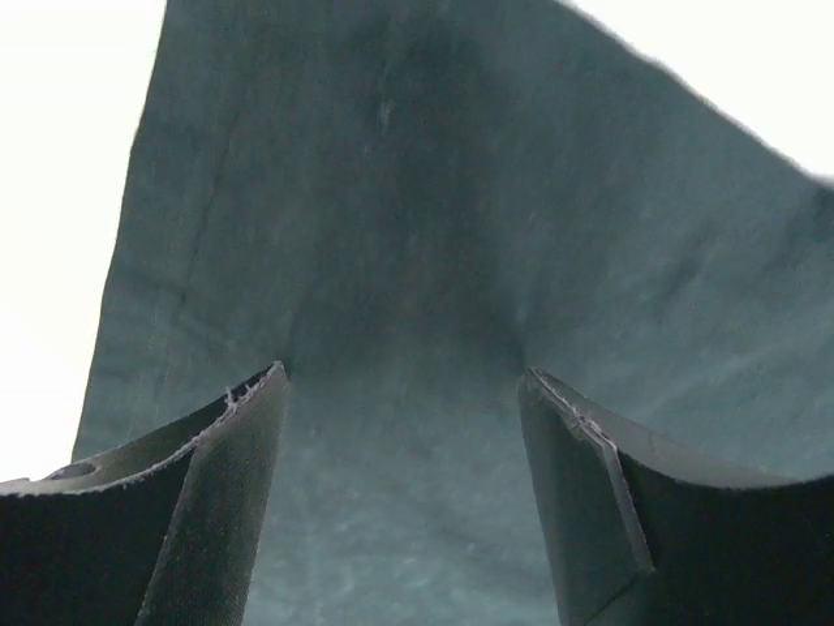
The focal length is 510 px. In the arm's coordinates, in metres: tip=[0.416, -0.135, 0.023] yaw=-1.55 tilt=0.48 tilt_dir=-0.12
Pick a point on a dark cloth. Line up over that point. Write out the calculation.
Dark cloth: pixel (409, 201)
Where the gripper would land: (404, 361)
Error right in the picture: about 0.002 m
Error up in the picture: about 0.050 m
Picture right, in the arm's axes = (cos(yaw), sin(yaw)) = (cos(-1.55), sin(-1.55)) = (0.021, -1.000)
Picture up, in the arm's axes = (-sin(yaw), cos(yaw)) = (1.000, 0.021)
Move = error right * picture right + error up * picture up = 0.002 * (0.021, -1.000) + 0.050 * (1.000, 0.021) = (0.050, -0.001) m
Goal = tip + move = (0.416, -0.135) + (0.050, -0.001) = (0.466, -0.136) m
Length of the move = sqrt(0.050^2 + (-0.001)^2) = 0.050 m
Lined up before moving (within 0.02 m)? 0.050 >= 0.02, so no
